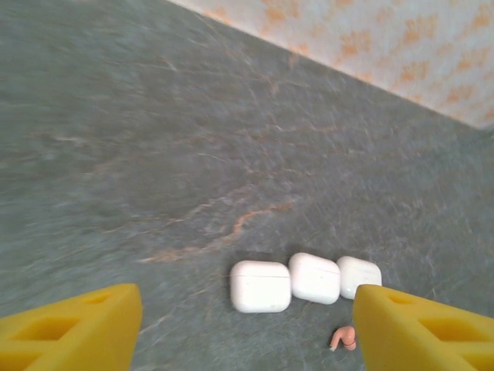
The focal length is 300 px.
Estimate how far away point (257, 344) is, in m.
0.27
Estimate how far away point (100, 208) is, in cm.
24.9
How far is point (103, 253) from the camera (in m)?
0.24
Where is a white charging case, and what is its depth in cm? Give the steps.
Pixel: (259, 284)
Opposite edges: (260, 261), (260, 312)
Apparent size = 312 - 261 = 51 px
Physical size: about 4.4 cm
Distance = focal length * physical size / apparent size = 300 * 4.4 / 51 = 25.9 cm
